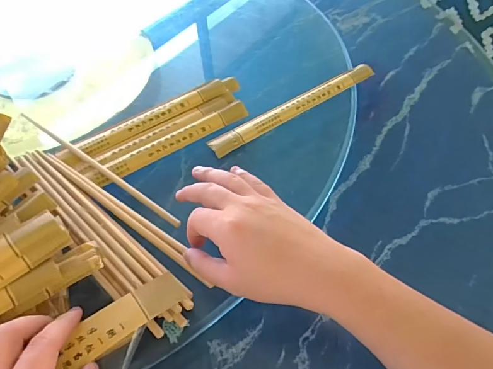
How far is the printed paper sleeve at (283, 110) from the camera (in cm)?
48.2
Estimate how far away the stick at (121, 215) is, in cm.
37.2
